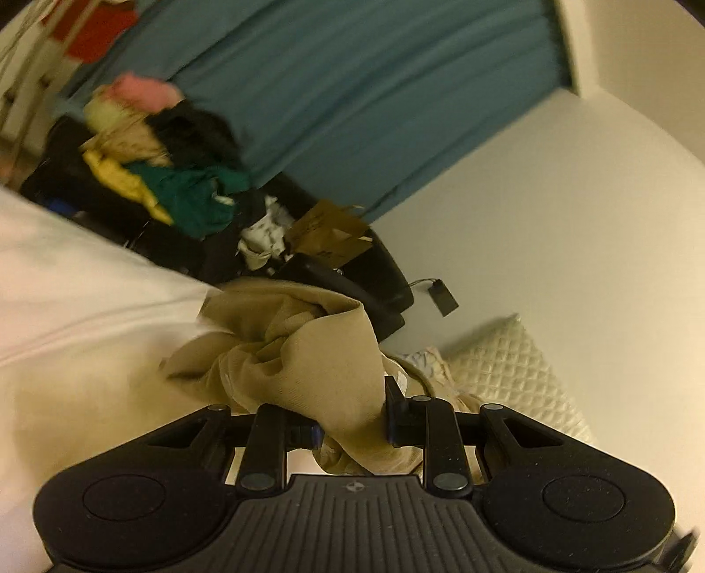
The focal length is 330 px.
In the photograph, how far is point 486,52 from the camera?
1221 millimetres

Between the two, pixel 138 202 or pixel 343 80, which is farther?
pixel 343 80

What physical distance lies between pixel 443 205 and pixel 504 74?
886 millimetres

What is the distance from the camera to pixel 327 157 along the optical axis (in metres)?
1.46

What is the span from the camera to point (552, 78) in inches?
56.89

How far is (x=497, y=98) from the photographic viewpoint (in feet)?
4.82

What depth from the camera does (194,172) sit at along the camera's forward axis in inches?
34.71

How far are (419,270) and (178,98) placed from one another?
134.2cm

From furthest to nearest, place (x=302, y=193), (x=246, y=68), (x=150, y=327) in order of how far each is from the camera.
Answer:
(x=302, y=193)
(x=246, y=68)
(x=150, y=327)

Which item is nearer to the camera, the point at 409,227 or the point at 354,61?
the point at 354,61

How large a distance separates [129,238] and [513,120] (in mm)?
2047

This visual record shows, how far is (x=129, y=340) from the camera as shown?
30.3 cm

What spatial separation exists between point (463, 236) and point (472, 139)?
64.3 cm

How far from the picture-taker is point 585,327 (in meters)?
1.13

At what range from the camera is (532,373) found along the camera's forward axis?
1.14 metres

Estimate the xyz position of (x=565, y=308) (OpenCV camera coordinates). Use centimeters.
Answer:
(90.3, 0.5, 120.2)

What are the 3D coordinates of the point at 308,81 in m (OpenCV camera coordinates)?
(-0.186, -0.940, 1.135)

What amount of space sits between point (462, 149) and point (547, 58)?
0.90 m

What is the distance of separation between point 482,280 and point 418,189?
67.5 centimetres

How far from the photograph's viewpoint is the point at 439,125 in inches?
59.67

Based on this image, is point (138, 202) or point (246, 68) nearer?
point (138, 202)

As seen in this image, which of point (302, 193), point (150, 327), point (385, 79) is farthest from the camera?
point (302, 193)

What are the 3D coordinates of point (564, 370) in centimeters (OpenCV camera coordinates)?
(86.5, 25.9, 113.5)
